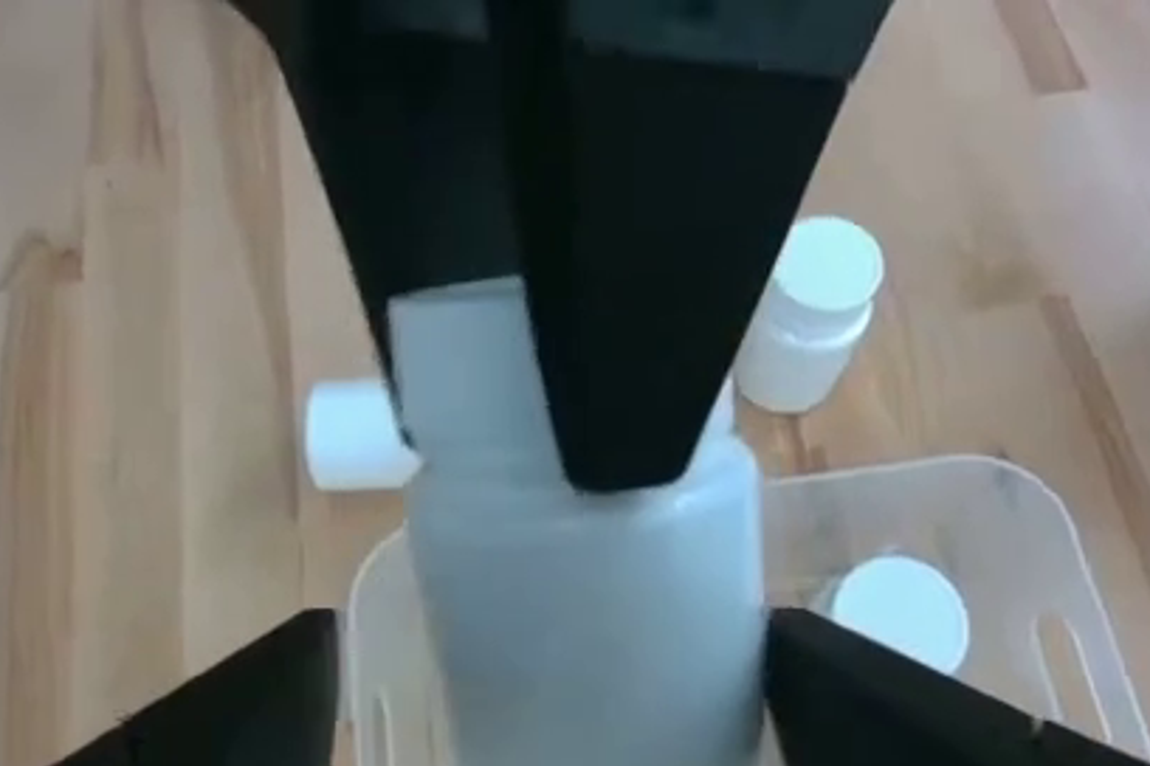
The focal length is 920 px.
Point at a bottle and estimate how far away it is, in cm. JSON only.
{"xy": [596, 615], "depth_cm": 7.9}
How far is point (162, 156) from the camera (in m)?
0.419
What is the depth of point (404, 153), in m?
0.101
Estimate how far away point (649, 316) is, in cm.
6.7
